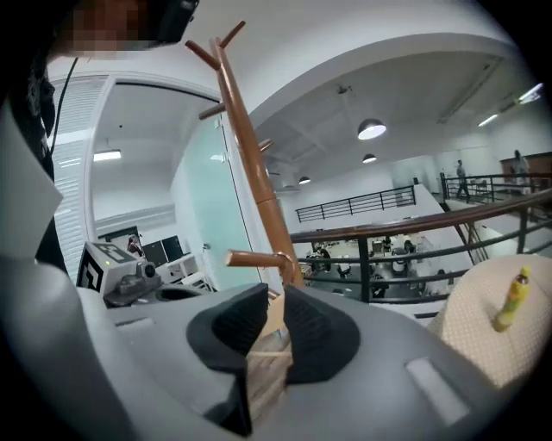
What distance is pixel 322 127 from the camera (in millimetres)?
3451

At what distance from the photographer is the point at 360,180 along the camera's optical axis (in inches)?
203.03

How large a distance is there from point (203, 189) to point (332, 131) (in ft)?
14.44

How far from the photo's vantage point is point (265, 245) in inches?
44.32

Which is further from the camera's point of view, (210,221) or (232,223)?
(210,221)

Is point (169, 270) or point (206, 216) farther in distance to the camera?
point (169, 270)

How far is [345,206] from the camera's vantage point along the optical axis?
19.195ft

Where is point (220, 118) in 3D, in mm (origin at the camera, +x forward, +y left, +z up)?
(951, 514, 930)

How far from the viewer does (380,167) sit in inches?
177.21

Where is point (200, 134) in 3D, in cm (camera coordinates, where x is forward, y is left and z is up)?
(126.3, 91.6, 102.9)

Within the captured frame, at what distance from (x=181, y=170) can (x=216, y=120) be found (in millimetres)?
1515

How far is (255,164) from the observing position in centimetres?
18.1

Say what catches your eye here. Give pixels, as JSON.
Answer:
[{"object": "rack", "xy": [251, 147]}, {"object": "hanger", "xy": [272, 323]}]

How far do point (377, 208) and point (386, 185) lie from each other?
1119 mm

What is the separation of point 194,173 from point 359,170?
6156 mm

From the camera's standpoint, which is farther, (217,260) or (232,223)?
(217,260)

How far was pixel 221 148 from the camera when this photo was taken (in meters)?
1.05

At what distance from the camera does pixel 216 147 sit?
1100 millimetres
